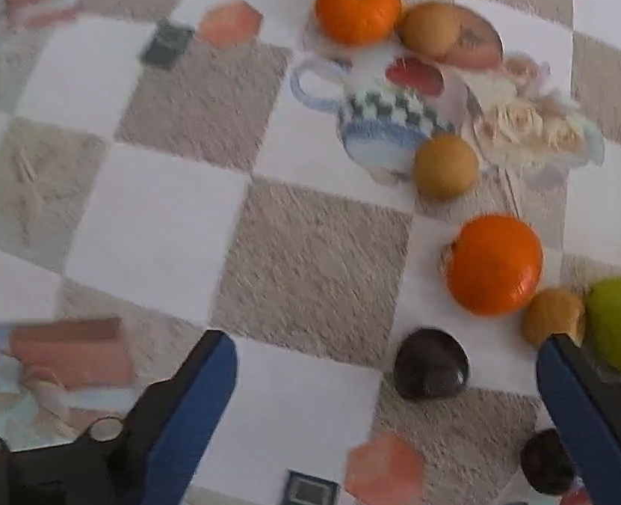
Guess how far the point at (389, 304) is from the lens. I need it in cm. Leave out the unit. 16.9
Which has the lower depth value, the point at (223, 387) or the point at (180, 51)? point at (223, 387)
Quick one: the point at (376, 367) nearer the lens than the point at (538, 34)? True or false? true
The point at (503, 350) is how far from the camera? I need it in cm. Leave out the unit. 16.5
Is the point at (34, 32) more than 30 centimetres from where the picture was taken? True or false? false
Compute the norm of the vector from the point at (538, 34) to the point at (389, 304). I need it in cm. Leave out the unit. 15.5
